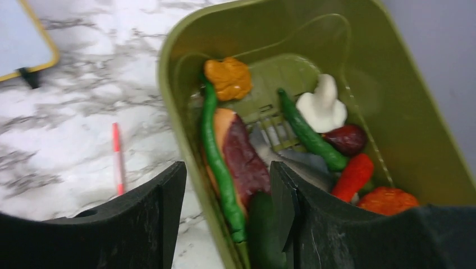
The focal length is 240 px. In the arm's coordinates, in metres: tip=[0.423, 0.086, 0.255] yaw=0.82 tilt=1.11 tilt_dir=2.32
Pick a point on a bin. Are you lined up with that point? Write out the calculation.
Bin: pixel (415, 139)
Going straight down, the gripper lands at: (213, 180)
Gap right in the picture ≈ 0.247 m
Gap up in the picture ≈ 0.047 m
Picture right, in the arm's axes = (cos(yaw), sin(yaw)) = (cos(0.82), sin(0.82)) = (0.682, 0.731)
Picture up, in the arm's axes = (-sin(yaw), cos(yaw)) = (-0.731, 0.682)
Move = gap right × picture right + gap up × picture up = 0.247 × (0.682, 0.731) + 0.047 × (-0.731, 0.682) = (0.134, 0.213) m
Target = tip + move = (0.423, 0.086) + (0.134, 0.213) = (0.557, 0.299) m
Distance to move = √(0.134² + 0.213²) = 0.252 m
Lined up (within 0.02 m)? 0.252 ≥ 0.02, so no
